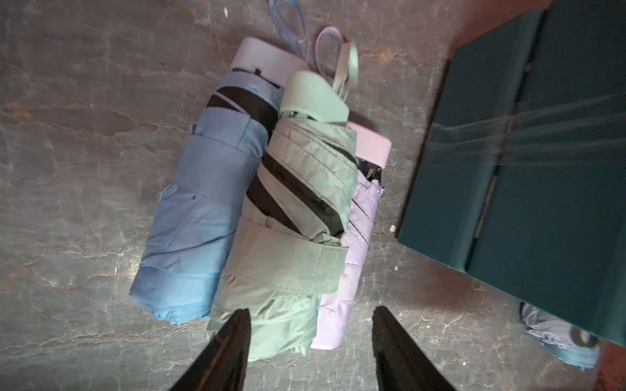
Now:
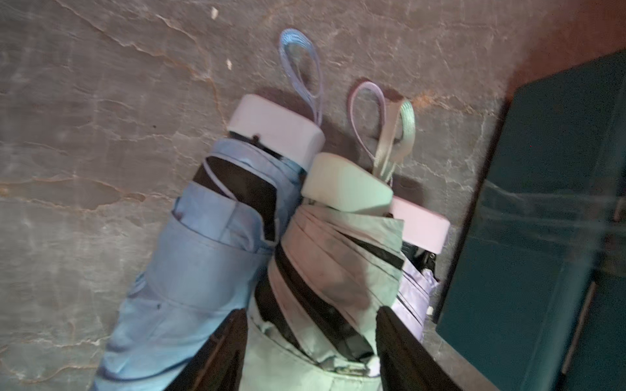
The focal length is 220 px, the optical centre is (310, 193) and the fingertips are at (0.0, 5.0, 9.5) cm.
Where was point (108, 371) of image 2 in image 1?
[158, 248]
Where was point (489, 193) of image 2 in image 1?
[434, 132]
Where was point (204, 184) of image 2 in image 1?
[220, 106]
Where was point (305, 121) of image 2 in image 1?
[296, 58]
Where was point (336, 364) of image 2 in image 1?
[324, 237]
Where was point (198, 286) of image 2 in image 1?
[223, 182]
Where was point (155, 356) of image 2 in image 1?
[196, 233]
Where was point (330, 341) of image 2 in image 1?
[320, 219]
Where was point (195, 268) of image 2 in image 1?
[221, 168]
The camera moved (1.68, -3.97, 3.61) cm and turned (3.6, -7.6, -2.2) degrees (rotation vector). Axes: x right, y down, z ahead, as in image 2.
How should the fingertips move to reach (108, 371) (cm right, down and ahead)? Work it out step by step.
Same point in image 1: (158, 248)
Lens distortion: small
Corrected for the turn = (158, 248) rotated by (-3.6, 7.6, 2.2) degrees = (194, 253)
Shift in y = 253 - 371 = -118 px
Pixels from centre = 253 - 193 = 60 px
Depth = (focal length * move down - pixels from centre * move ahead) / shift = (220 * (-3.97) - 60 * 3.61) / (-118) = (-873.4 - 216.6) / (-118) = -1090 / (-118) = 9.2 cm
Right of the camera: about -8.5 cm
Down from the camera: about 7.0 cm
Offset = (right, down, depth) - fingertips = (-8.5, 7.0, 9.2) - (0.0, 5.0, 9.5) = (-8.5, 2.0, -0.3) cm
Between the fingers? no
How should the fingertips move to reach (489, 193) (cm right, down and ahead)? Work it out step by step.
Same point in image 1: (434, 132)
Lens distortion: small, but non-square pixels can throw off triangulation
Depth by eye: about 17.3 cm
Right of the camera = (x - centre x) * depth / focal length = (489 - 310) * 17.3 / 220 = 14.1 cm
Down from the camera = (y - centre y) * depth / focal length = (193 - 193) * 17.3 / 220 = 0.0 cm
Offset = (right, down, depth) - fingertips = (14.1, 0.0, 17.3) - (0.0, 5.0, 9.5) = (14.1, -5.0, 7.8) cm
Between the fingers? no
